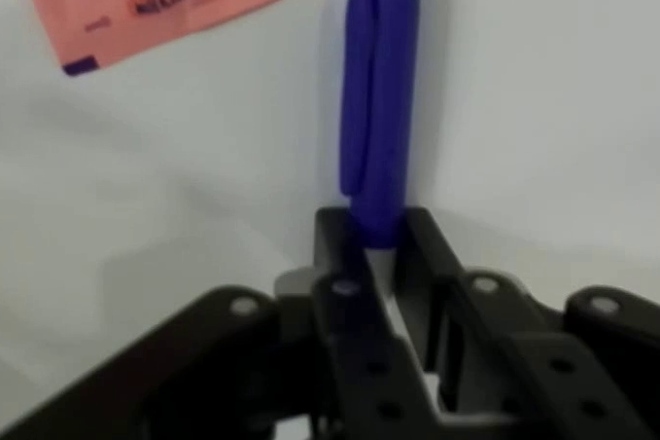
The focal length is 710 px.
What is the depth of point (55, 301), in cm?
17.9
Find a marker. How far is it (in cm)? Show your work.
Pixel: (390, 90)
Edge pixels: (342, 98), (412, 101)
Apparent size = sqrt((412 - 342)^2 + (101 - 98)^2) = 70 px
Physical size ≈ 1.5 cm
Depth = focal length * physical size / apparent size = 710 * 1.5 / 70 = 15.2 cm
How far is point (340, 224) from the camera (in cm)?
15.8
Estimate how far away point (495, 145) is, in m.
0.167
